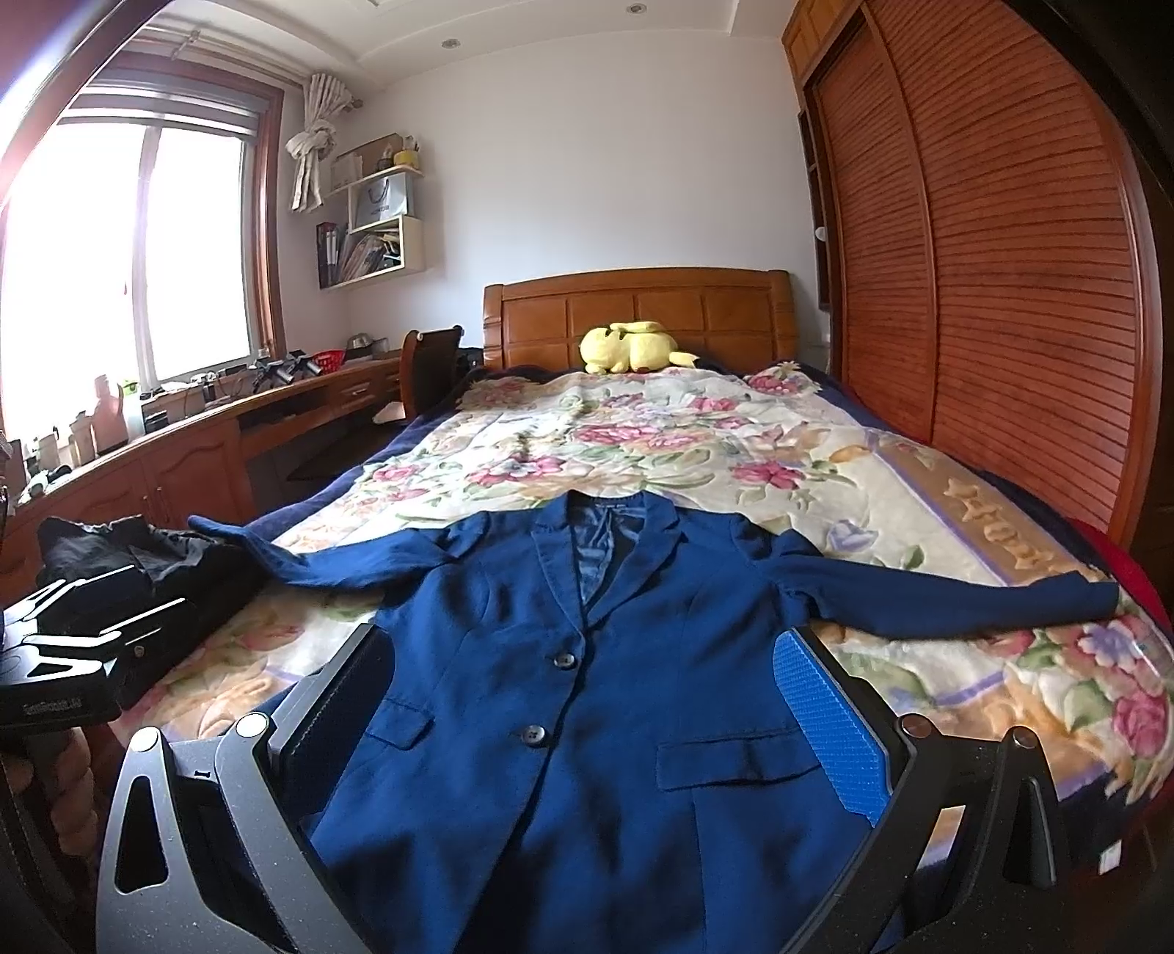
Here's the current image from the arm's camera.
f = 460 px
### Guess the length of the yellow plush toy. Measure in meters. Roughly is fine. Format: JSON
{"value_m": 0.4}

### Which of the wooden headboard at (x=731, y=316) or the floral blanket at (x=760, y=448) is the shorter distance from the camera? Format: JSON
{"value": "floral blanket"}

### Estimate depth: the yellow plush toy. Measure in meters. Roughly is fine. Format: JSON
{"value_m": 1.7}

